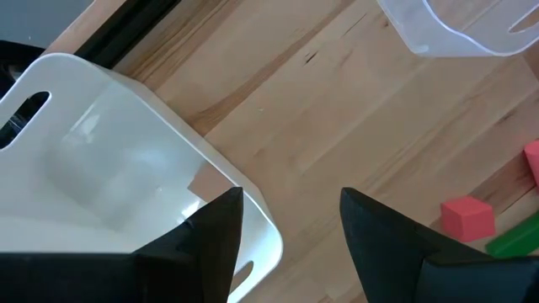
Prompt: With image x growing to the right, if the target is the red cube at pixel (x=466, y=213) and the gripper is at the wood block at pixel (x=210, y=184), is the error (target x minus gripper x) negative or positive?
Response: Positive

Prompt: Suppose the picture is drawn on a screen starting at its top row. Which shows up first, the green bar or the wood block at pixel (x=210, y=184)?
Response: The wood block

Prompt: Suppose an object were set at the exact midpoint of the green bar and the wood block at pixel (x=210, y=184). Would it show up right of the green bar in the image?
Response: No

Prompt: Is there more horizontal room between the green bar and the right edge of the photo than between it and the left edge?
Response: No

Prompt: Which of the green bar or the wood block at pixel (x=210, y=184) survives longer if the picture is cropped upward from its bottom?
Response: The wood block

